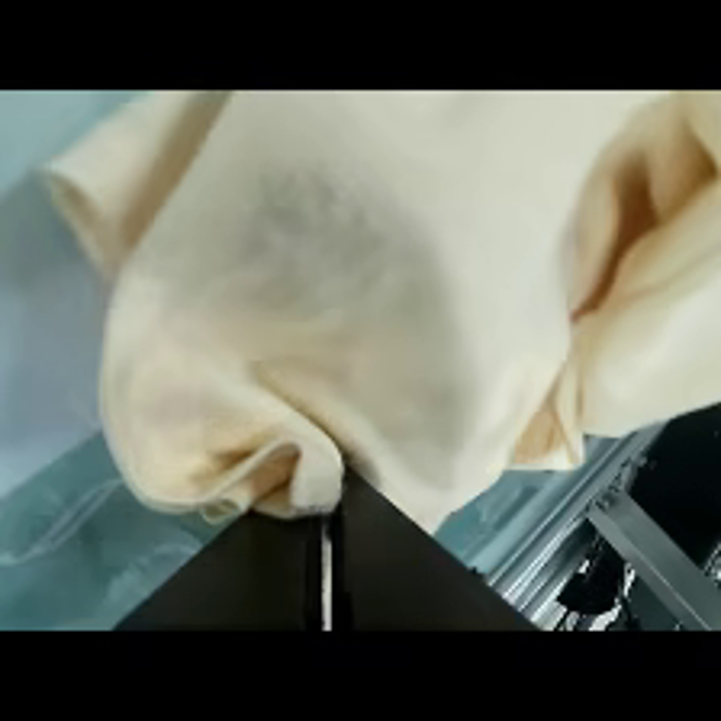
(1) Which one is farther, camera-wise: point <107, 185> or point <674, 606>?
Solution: Point <674, 606>
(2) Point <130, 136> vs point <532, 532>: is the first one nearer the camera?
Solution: Yes
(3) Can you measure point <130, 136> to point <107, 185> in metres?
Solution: Approx. 0.009 metres
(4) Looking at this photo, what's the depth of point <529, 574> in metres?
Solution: Approx. 0.542 metres
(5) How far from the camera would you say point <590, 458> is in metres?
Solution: Approx. 0.515 metres
